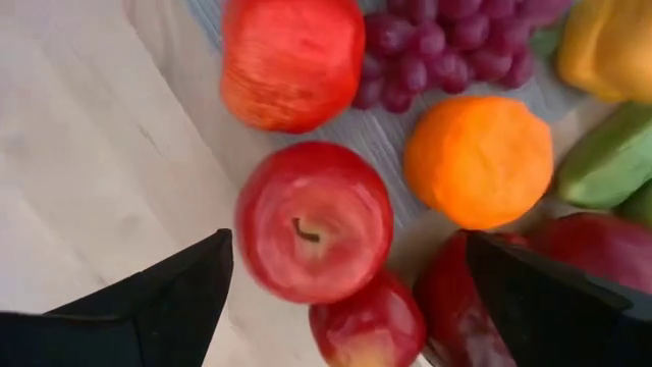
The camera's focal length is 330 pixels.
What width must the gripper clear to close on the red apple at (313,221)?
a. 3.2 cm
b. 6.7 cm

b.

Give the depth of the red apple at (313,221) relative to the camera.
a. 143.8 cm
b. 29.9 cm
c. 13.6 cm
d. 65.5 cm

c.

